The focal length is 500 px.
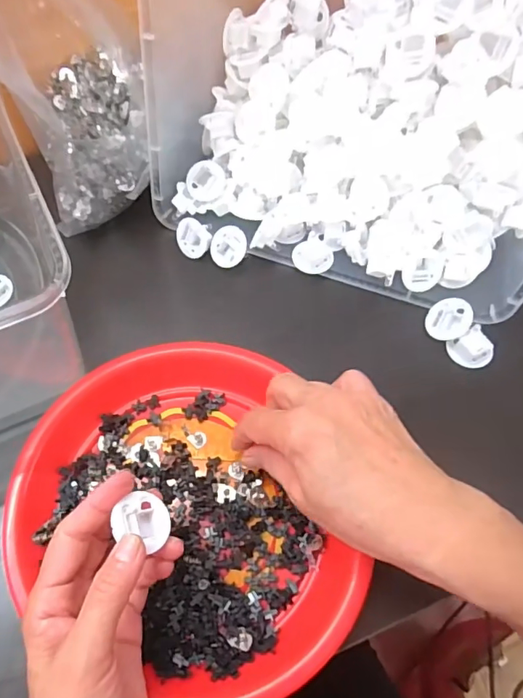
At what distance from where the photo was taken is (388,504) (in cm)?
24.1

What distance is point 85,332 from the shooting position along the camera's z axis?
468 millimetres

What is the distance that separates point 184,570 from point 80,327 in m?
0.263

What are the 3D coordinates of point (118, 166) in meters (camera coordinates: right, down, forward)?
(-0.122, -0.151, 0.413)

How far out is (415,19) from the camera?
1.291ft

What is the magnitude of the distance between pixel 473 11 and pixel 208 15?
0.186m

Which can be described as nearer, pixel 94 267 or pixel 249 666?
pixel 249 666

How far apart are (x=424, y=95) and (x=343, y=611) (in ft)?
1.207

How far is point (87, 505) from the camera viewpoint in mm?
251

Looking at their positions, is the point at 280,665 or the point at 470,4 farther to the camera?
the point at 470,4

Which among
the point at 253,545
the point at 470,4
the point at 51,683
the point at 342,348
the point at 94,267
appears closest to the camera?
the point at 51,683

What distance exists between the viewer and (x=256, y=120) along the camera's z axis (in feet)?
1.386

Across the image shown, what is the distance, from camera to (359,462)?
251 mm

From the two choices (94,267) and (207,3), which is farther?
(94,267)

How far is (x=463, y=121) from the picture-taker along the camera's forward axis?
0.392 metres

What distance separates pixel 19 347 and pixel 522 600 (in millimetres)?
361

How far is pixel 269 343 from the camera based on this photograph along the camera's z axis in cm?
54.1

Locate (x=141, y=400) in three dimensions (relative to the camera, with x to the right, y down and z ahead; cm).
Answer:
(-9.2, 4.0, 36.1)

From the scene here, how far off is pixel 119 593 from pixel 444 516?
0.157 metres

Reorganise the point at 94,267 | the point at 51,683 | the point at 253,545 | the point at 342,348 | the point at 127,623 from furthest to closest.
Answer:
the point at 342,348 > the point at 94,267 > the point at 253,545 > the point at 127,623 > the point at 51,683

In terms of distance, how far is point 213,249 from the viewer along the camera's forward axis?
16.71 inches

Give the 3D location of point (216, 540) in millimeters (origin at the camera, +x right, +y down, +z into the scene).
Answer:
(-31, 126, 317)

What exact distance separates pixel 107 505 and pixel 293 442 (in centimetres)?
10.5
